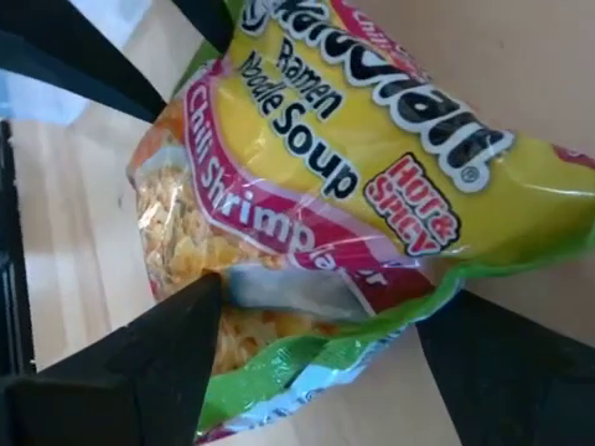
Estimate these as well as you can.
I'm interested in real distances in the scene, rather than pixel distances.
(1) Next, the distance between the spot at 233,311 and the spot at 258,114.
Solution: 4.8 cm
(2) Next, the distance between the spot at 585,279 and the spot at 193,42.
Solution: 18.0 cm
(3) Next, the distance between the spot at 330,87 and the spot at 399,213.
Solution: 3.2 cm
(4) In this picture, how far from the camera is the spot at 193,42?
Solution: 19.0 cm
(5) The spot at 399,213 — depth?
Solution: 7.7 cm
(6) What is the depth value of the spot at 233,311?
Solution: 9.9 cm
